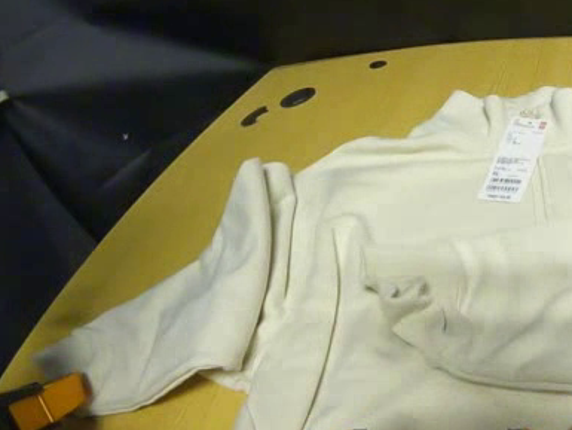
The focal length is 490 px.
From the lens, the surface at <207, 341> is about 0.335 m away.
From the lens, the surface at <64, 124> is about 0.854 m away.
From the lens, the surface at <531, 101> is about 0.423 m away.
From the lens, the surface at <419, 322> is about 0.270 m away.
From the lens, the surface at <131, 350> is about 0.404 m away.
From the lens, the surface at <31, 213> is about 0.918 m away.
